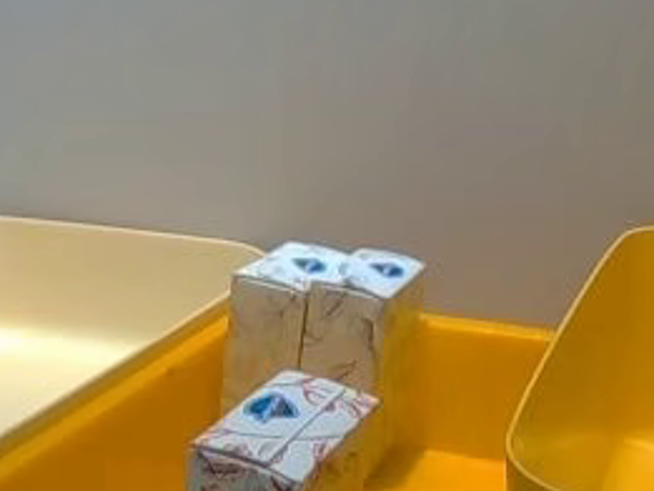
Of the spot at [86, 356] and the spot at [545, 256], the more remote from the camera is the spot at [86, 356].
Along the camera's viewing axis, the spot at [63, 344] is 24.5 inches out.
From the viewpoint of this photo, the spot at [344, 21] is 20.7 inches away.
The spot at [63, 344] lies at a distance from the spot at [86, 356] of about 0.8 inches.
The z-distance from the camera to the spot at [447, 118] is 20.3 inches.
The spot at [146, 372] sits 16.2 inches from the camera.
The distance of the spot at [344, 21] from the spot at [146, 372] is about 8.6 inches.
